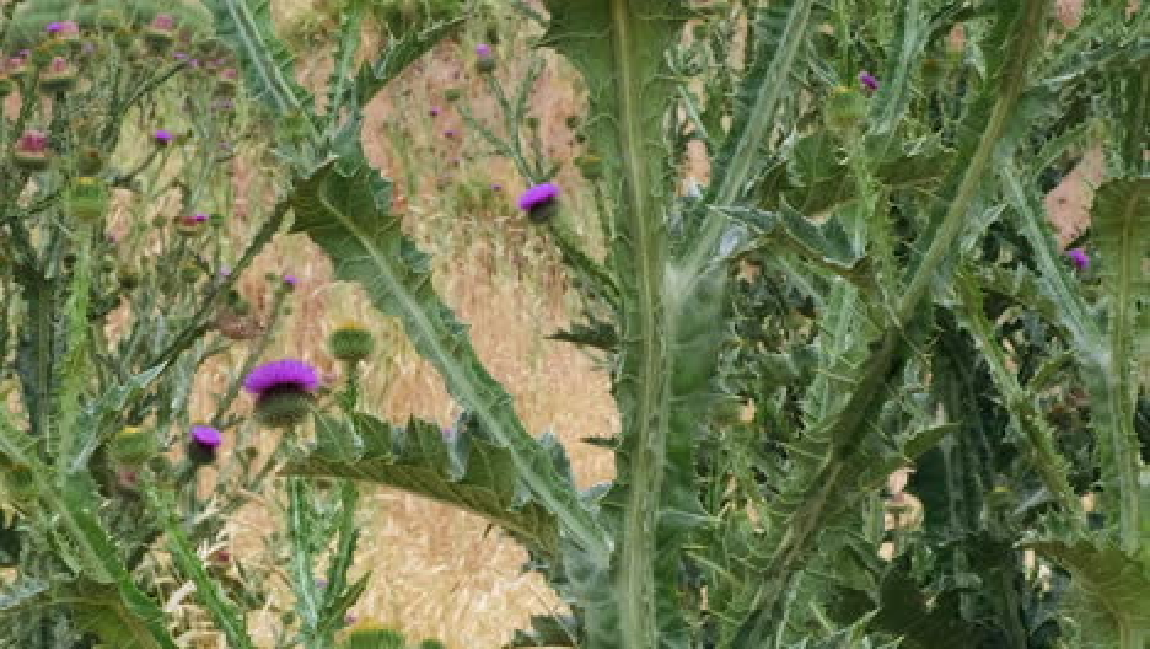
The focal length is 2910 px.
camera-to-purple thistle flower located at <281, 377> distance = 1.8 m
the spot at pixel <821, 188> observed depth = 1.4 m
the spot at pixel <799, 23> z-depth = 1.3 m
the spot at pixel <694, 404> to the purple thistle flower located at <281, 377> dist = 0.5 m
